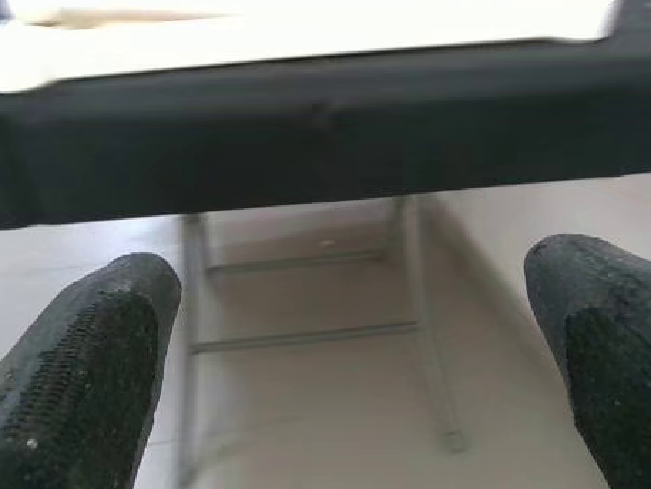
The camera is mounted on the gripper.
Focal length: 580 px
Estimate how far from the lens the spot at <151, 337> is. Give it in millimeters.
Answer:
86 millimeters
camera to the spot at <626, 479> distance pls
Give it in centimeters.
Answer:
7.5 centimeters
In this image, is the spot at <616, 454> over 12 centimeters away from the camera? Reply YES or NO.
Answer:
NO
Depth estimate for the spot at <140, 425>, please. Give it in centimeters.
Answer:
8.3 centimeters
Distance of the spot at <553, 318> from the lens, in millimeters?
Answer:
90 millimeters
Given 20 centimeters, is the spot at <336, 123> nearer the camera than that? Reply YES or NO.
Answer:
NO
